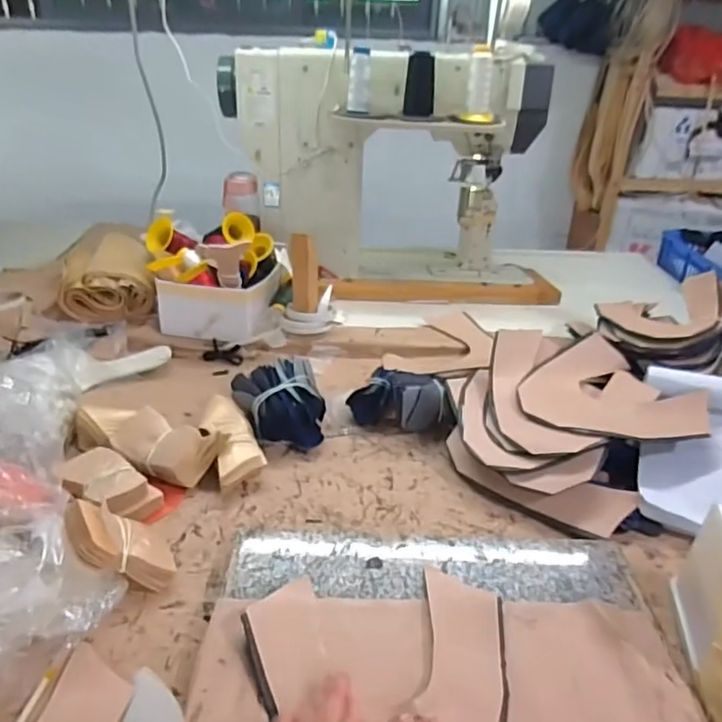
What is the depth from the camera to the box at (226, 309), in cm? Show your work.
Opposite edges: (156, 295), (281, 281)
True span across the line of sight ≈ 21.7 cm
Span in pixels = √((281 - 156)² + (295 - 281)²) = 126 px
Focal length ≈ 550 px
Distance = focal length × true span / span in pixels = 550 × 21.7 / 126 = 94.7 cm
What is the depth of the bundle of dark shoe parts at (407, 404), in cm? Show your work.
Opposite edges: (346, 400), (454, 415)
True span across the line of sight ≈ 15.1 cm
Span in pixels = √((454 - 346)² + (415 - 400)²) = 109 px
Distance = focal length × true span / span in pixels = 550 × 15.1 / 109 = 76.2 cm
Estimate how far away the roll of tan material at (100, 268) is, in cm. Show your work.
Opposite edges: (106, 224), (106, 323)
True span across the line of sight ≈ 18.0 cm
Span in pixels = 323 - 224 = 99 px
Distance = focal length × true span / span in pixels = 550 × 18.0 / 99 = 100.0 cm
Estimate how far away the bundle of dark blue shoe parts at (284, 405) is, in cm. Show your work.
Opposite edges: (232, 399), (324, 399)
True span across the line of sight ≈ 12.1 cm
Span in pixels = 324 - 232 = 92 px
Distance = focal length × true span / span in pixels = 550 × 12.1 / 92 = 72.3 cm
